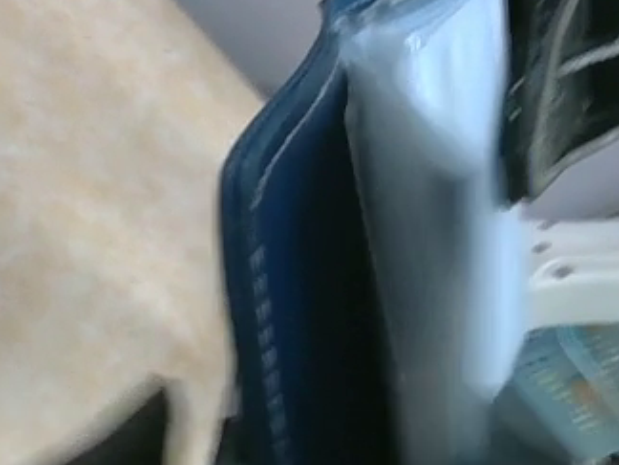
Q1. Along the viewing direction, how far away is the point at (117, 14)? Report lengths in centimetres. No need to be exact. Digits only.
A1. 59

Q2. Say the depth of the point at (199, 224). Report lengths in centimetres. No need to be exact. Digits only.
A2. 56

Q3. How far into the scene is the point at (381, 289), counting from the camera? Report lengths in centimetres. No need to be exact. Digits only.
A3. 11

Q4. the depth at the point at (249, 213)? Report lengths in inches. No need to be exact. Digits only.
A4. 3

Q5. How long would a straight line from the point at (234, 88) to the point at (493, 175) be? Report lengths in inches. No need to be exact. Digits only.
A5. 21

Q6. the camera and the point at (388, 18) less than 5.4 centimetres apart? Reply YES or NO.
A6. NO.

